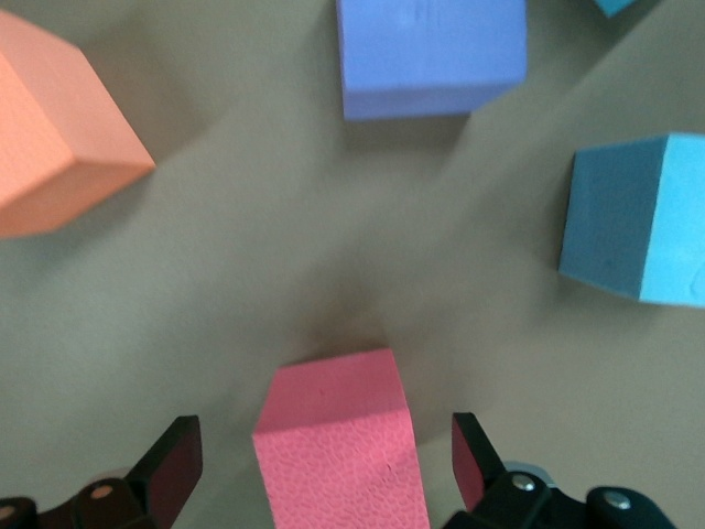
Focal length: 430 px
Give me the in-plane correction for aiming the gripper at the block at (343, 452). No need to be exact.

right: 1 cm; down: 1 cm

